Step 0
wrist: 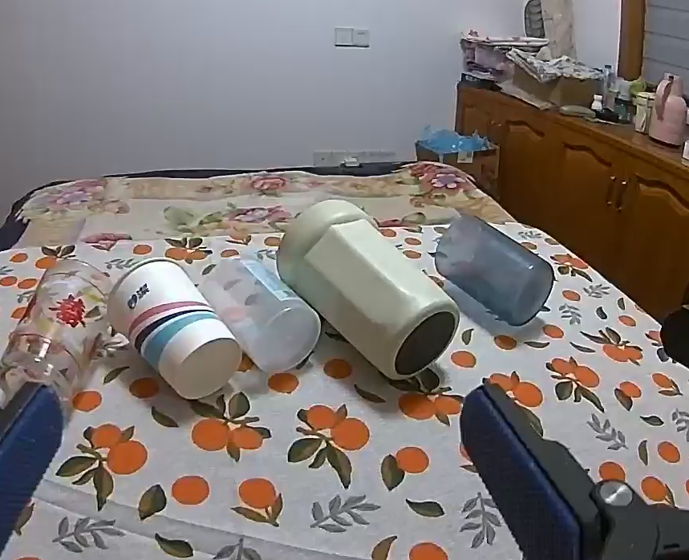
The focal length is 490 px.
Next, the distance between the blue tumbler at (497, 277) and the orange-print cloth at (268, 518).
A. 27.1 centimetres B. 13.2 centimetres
A.

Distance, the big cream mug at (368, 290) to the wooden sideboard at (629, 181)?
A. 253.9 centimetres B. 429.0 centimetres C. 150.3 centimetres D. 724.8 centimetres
C.

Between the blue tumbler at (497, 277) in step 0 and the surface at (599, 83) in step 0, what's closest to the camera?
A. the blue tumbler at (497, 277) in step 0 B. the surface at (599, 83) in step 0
A.

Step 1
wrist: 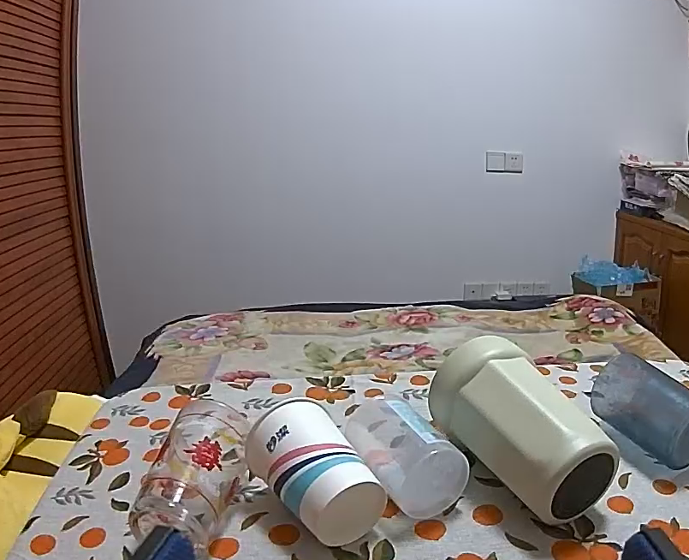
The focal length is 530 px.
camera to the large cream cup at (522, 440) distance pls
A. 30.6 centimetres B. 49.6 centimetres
A.

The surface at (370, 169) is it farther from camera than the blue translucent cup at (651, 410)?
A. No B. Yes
B.

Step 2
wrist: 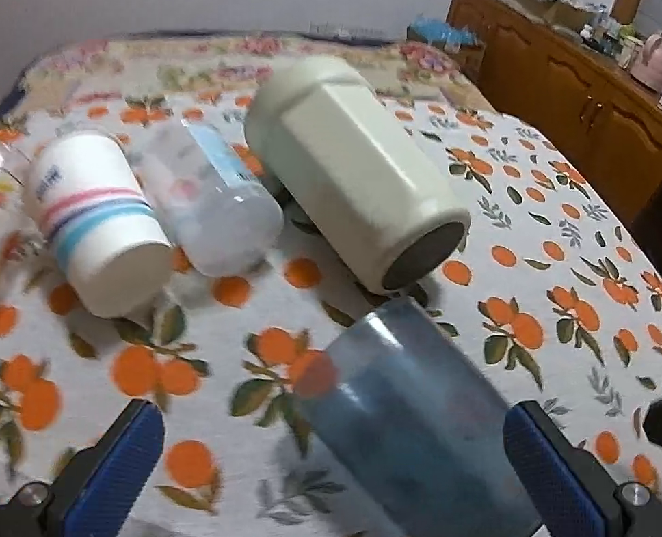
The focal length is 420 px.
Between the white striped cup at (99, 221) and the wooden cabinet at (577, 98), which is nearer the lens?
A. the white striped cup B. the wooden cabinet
A.

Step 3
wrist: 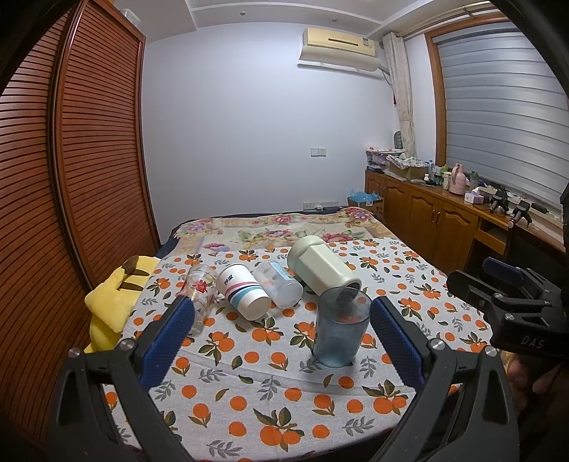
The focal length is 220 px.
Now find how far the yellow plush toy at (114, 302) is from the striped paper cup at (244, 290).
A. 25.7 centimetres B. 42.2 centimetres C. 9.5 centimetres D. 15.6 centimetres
B.

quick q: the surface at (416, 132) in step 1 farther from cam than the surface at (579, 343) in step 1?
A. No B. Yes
B.

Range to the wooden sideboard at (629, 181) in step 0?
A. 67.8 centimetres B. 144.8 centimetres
B.

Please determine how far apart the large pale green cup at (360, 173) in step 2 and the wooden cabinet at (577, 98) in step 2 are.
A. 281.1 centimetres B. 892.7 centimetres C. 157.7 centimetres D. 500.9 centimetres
C.

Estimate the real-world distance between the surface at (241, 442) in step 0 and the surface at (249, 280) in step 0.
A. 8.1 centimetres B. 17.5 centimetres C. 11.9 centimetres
C.

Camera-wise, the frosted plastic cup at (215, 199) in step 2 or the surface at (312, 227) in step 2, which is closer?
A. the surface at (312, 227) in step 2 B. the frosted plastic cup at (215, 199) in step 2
B.

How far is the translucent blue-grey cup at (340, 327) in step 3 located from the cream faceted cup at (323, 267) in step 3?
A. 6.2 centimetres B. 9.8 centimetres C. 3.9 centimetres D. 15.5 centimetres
D.

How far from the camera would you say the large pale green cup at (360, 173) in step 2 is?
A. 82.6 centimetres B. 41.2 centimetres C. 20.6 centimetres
C.

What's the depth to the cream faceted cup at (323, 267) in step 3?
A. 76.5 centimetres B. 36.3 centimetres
B.

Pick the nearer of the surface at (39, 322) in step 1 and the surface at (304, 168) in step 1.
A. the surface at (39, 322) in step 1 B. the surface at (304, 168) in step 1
A.

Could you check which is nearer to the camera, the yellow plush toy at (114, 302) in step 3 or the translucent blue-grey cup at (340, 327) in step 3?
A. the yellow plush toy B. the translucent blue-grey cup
B.

